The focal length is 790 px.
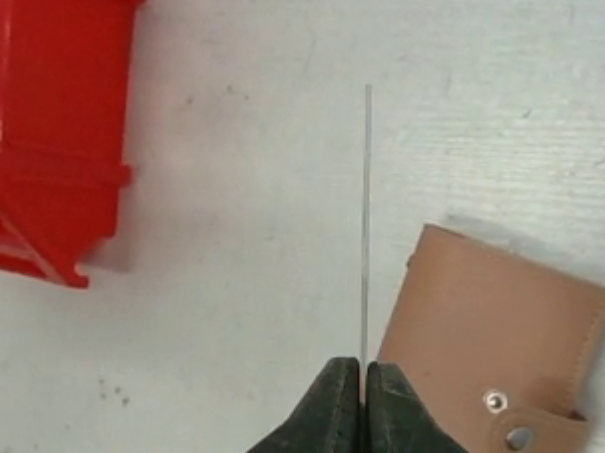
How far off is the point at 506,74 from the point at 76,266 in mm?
246

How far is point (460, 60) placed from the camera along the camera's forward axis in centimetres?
30.9

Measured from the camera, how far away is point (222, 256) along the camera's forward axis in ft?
1.218

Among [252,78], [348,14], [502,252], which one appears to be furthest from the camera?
[252,78]

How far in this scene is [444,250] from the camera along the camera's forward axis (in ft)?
0.953

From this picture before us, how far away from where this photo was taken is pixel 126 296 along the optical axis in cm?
40.4

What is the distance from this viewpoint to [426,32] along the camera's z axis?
318mm

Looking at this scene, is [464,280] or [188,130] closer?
[464,280]

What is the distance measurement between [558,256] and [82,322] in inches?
9.98

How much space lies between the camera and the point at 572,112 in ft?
0.929

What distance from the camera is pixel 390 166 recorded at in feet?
1.064

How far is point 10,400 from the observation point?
452 millimetres

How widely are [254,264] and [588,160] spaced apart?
6.09 inches

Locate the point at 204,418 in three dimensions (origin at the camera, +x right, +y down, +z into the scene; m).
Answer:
(-0.046, 0.091, 0.374)

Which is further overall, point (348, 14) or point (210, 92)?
point (210, 92)

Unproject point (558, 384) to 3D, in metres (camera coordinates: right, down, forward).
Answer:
(0.090, 0.056, 0.268)

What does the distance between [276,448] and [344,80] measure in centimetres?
25.8

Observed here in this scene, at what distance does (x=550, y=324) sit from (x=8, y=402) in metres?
0.318

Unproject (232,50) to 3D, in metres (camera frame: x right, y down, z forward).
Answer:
(-0.031, -0.080, 0.373)

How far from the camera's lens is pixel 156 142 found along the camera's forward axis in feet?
1.302

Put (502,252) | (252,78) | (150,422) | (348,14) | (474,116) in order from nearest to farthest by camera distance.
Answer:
(502,252), (474,116), (348,14), (252,78), (150,422)

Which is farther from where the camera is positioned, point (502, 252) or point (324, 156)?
point (324, 156)

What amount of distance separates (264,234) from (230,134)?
50 millimetres
